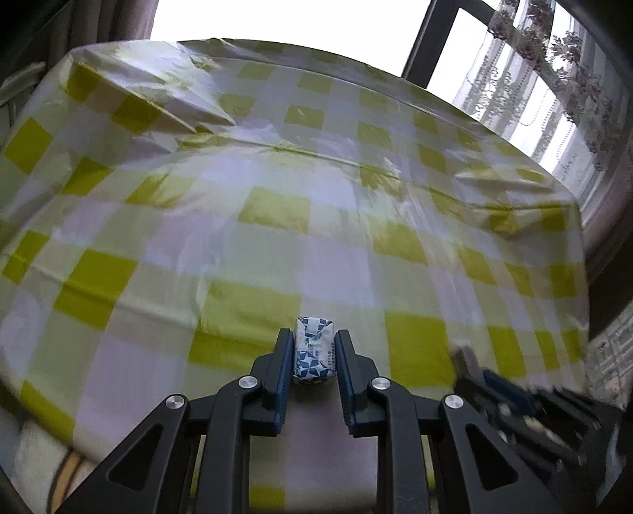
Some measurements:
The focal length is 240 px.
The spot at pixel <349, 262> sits 181 millimeters from the camera.
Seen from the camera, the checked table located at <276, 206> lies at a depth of 203 millimeters.
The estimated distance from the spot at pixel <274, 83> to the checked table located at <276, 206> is 297 millimeters.
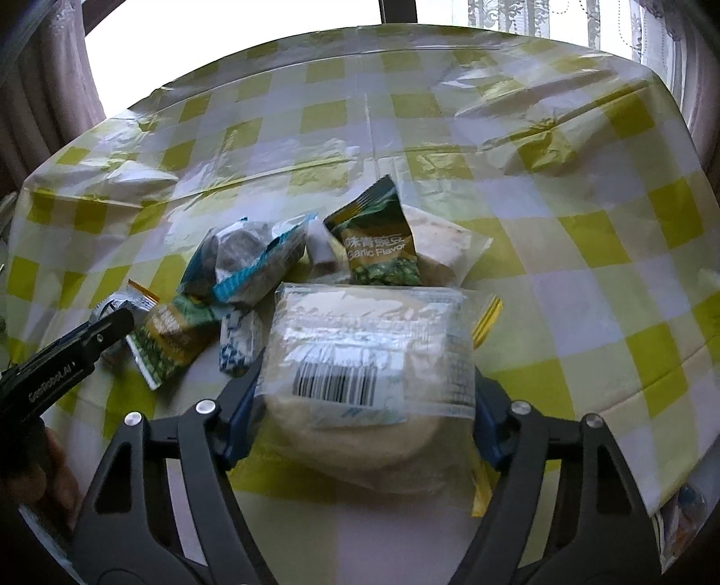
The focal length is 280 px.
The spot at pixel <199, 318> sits 140 millimeters from the camera.
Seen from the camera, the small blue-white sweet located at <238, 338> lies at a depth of 127 millimeters.
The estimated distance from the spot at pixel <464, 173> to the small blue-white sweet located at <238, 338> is 215 millimeters.
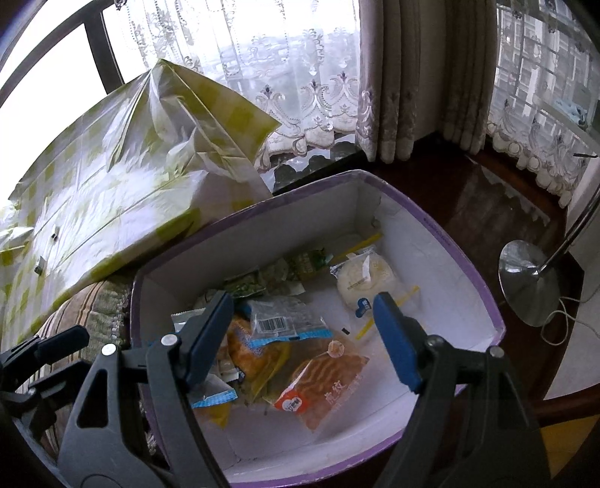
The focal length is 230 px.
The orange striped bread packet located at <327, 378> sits 191 millimeters from the camera.
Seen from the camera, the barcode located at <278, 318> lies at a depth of 217 millimeters.
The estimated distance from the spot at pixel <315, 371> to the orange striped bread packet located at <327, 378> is 13 millimeters.
